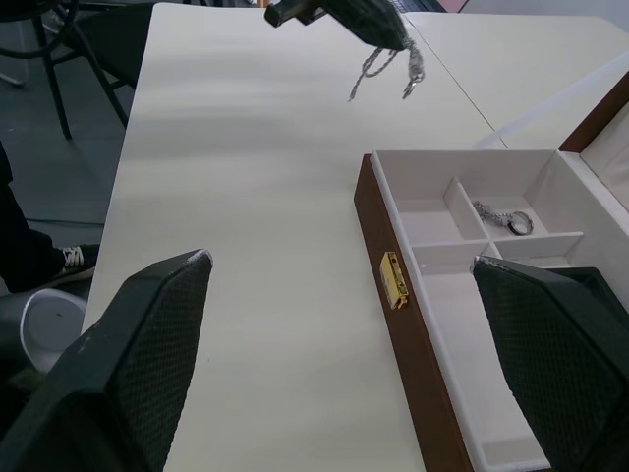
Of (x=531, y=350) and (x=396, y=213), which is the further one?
(x=396, y=213)

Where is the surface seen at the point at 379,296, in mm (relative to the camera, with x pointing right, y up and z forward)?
(48, -45, 284)

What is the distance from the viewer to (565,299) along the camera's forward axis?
0.071 metres

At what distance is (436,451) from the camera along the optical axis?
20.1 cm

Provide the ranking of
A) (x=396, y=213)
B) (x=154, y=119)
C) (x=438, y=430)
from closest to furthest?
(x=438, y=430) < (x=396, y=213) < (x=154, y=119)

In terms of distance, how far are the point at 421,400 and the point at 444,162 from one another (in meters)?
0.196

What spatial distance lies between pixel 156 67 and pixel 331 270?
0.353 metres

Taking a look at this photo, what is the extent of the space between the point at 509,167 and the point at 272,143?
223 mm

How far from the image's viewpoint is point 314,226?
322 mm

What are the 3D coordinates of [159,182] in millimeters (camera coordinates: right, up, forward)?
(-137, 47, 341)

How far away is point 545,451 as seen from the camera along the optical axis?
0.243 ft

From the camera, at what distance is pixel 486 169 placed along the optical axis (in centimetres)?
33.6

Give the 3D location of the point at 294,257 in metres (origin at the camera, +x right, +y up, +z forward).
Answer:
(-0.015, -0.017, 0.300)

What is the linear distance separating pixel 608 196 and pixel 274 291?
10.73 inches

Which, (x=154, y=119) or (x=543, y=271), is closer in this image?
(x=543, y=271)

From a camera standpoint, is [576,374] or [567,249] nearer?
[576,374]

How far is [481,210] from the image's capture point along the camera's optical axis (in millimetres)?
341

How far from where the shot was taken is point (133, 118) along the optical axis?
0.395 metres

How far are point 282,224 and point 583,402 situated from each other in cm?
26.9

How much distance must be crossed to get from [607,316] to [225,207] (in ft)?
0.957

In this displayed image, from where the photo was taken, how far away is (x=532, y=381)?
77 mm

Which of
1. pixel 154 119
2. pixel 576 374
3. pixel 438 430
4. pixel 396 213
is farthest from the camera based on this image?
pixel 154 119

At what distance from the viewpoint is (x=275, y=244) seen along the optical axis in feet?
1.004
